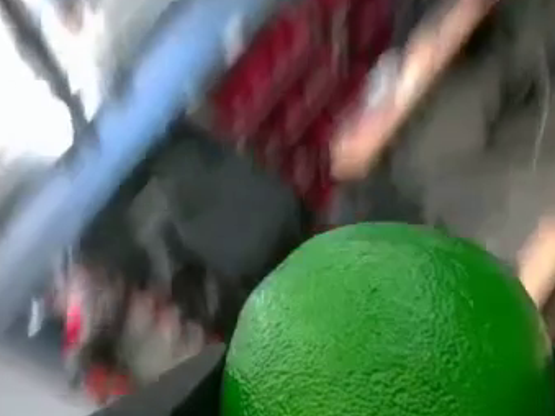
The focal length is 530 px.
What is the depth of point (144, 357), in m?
2.522
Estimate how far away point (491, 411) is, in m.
0.078
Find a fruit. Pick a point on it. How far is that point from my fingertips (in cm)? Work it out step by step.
Where the fingertips would meet: pixel (382, 363), depth ≈ 10.9 cm
Fruit: pixel (388, 398), depth ≈ 7.7 cm
Forward = object depth - fingertip depth = 7.7 - 10.9 = -3.2 cm
Right of the fingertips ≈ -0.2 cm
Down from the fingertips ≈ 0.0 cm
Distance = √(forward² + right² + down²) = √((-3.2)² + (-0.2)² + 0.0²) = 3.2 cm
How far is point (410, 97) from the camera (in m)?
2.498
